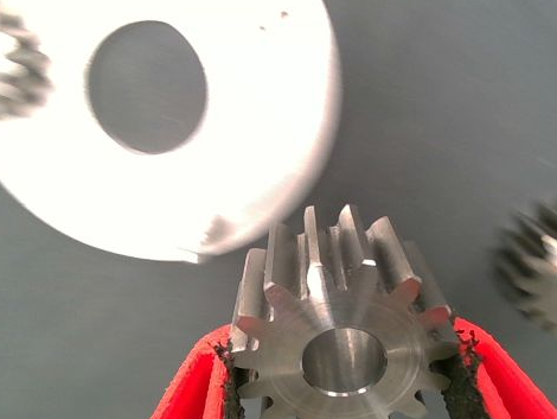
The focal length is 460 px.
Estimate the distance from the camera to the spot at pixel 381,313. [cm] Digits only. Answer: 7.6
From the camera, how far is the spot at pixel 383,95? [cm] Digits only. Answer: 17.4
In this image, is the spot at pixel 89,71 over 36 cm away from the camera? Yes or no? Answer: no
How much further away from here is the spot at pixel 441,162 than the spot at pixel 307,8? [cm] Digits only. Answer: 2.5
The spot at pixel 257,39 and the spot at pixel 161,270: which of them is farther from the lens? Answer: spot at pixel 161,270
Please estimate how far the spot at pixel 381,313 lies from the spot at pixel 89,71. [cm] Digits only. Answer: 14.5
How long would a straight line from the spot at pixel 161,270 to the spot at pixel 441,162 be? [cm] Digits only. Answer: 12.7
